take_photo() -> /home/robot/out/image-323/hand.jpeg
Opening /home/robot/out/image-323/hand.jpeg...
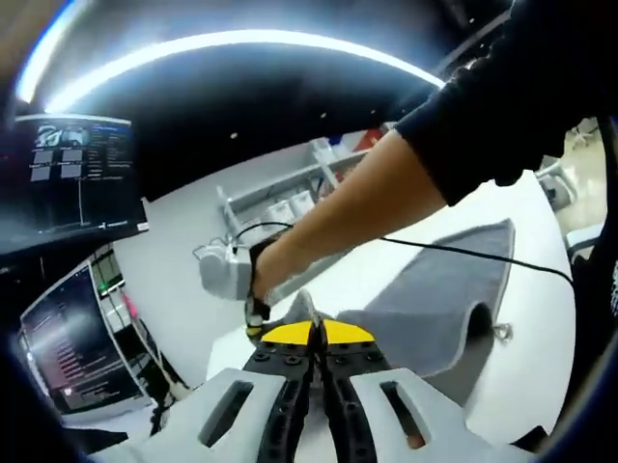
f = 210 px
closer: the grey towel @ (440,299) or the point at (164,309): grey towel @ (440,299)
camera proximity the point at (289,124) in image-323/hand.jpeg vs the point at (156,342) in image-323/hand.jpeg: point at (156,342) in image-323/hand.jpeg
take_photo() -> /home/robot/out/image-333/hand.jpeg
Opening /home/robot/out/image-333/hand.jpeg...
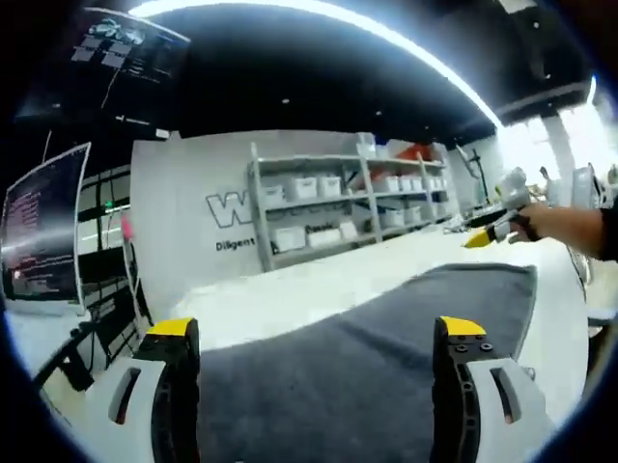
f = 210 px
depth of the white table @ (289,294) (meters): 0.6
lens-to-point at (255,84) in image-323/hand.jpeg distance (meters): 2.0
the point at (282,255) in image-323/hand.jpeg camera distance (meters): 0.3
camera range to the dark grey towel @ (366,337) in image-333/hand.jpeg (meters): 0.3
